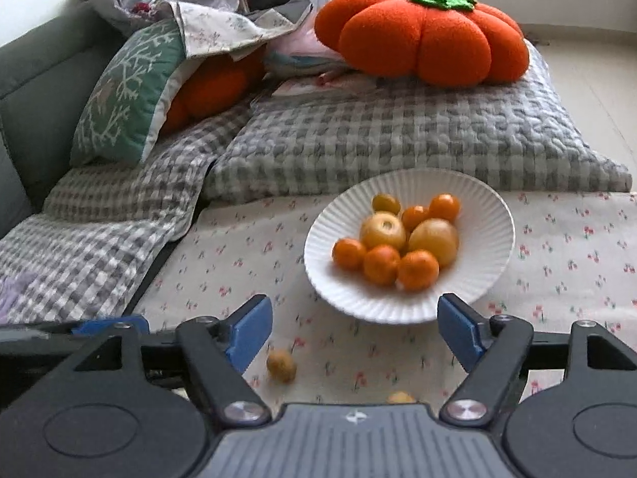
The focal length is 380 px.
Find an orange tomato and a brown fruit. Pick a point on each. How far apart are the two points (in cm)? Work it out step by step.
Orange tomato: at (381, 263), depth ~ 35.2 cm
Brown fruit: at (437, 236), depth ~ 35.7 cm
Gap in the image plane ~ 6.0 cm
Depth gap = 35.7 - 35.2 = 0.5 cm
Distance = sqrt(gap in the image plane**2 + depth gap**2) = sqrt(6.0**2 + 0.5**2) = 6.0 cm
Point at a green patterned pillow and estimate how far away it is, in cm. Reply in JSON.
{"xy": [122, 117], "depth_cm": 55.4}
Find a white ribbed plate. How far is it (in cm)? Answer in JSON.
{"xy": [485, 224], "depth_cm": 37.3}
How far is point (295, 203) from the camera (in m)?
0.52
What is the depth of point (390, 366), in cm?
31.4
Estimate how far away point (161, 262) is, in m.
0.50
